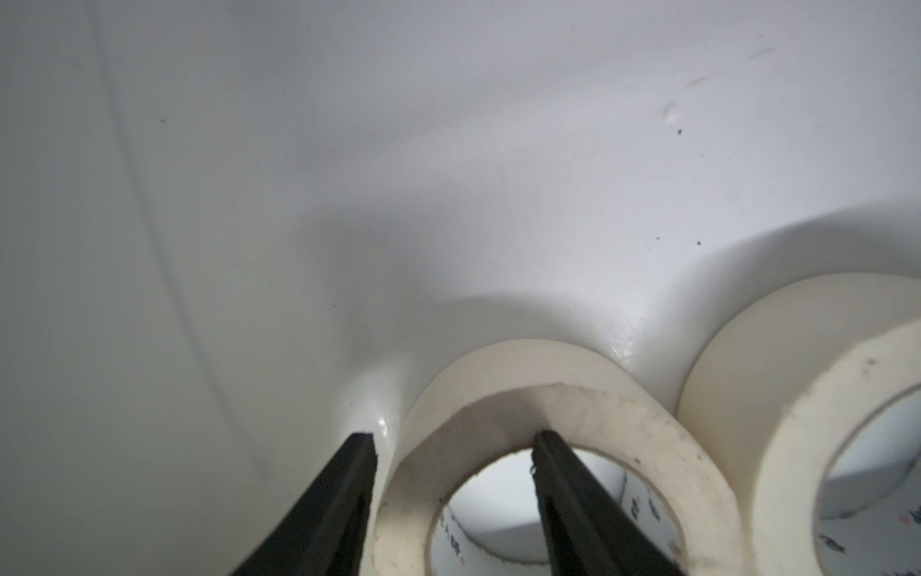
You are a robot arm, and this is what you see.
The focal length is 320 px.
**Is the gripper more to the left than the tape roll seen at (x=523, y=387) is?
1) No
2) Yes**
2

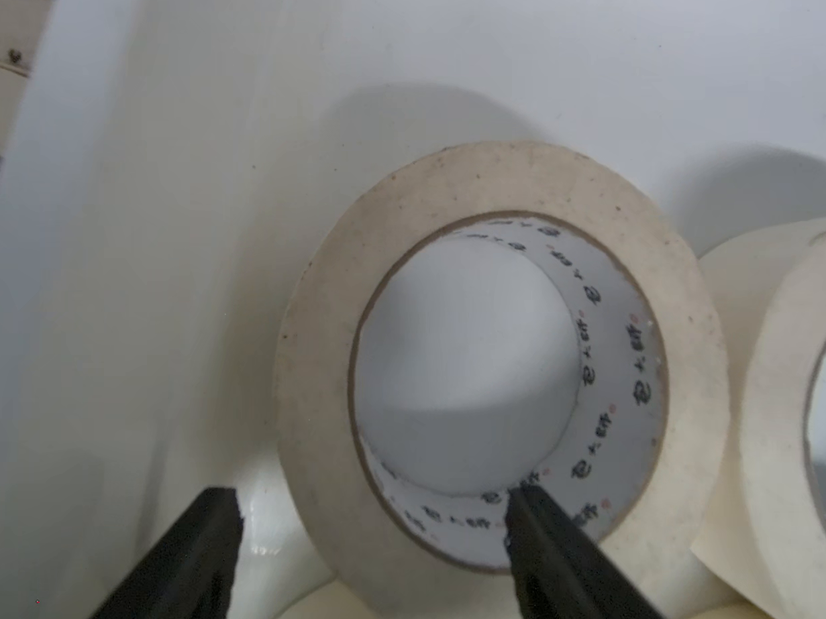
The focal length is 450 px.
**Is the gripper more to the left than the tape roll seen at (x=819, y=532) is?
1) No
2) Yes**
2

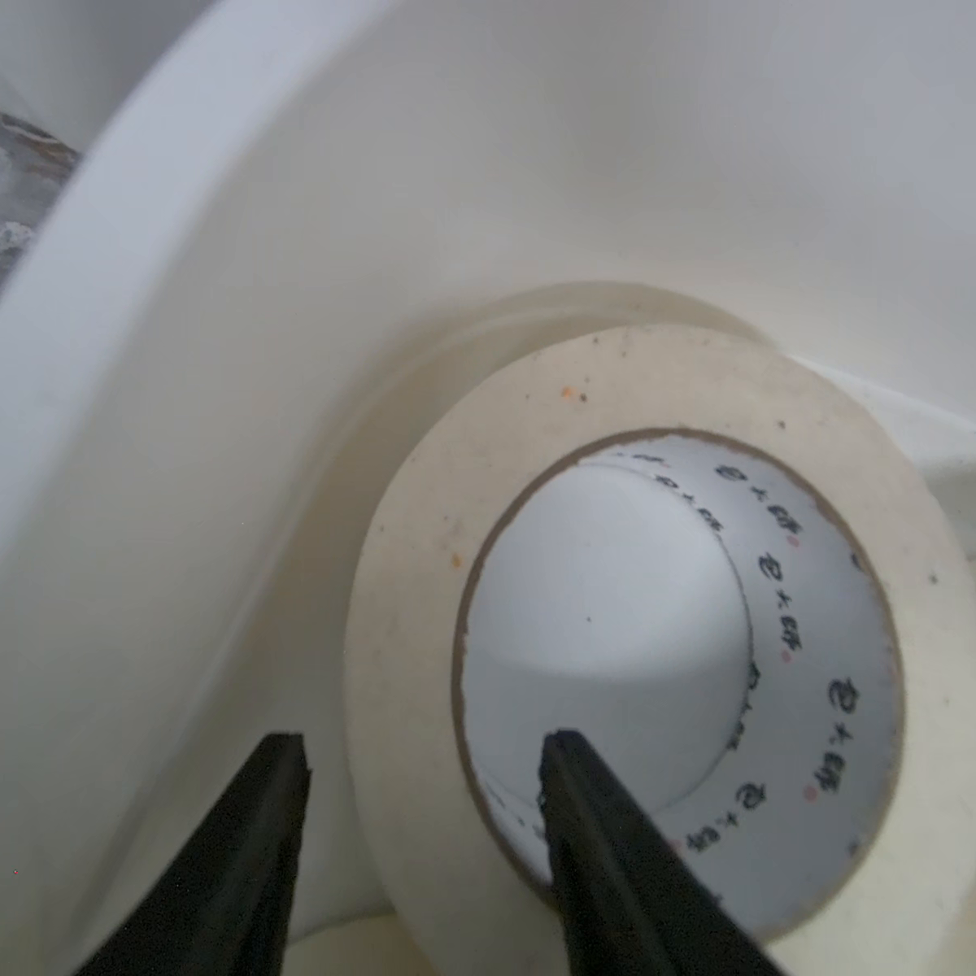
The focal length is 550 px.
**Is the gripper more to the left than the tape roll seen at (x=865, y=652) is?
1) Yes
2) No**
1

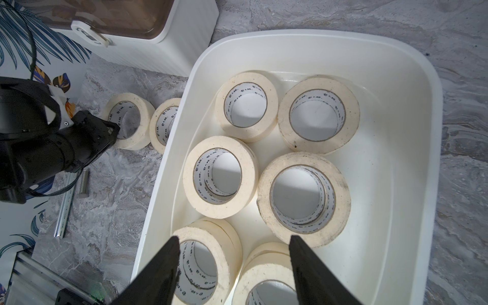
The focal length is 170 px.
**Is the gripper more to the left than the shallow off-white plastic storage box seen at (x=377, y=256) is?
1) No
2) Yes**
2

